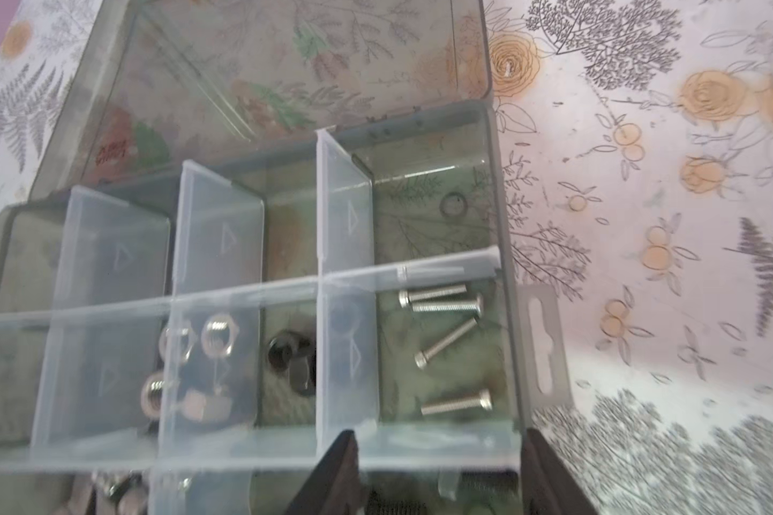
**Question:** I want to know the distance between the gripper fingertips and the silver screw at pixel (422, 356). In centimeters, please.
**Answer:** 9.2 centimeters

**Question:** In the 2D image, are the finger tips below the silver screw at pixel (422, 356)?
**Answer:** yes

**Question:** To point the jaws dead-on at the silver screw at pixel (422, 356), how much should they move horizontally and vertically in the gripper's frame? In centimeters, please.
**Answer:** 1.0 centimeters to the left, then 4.2 centimeters down

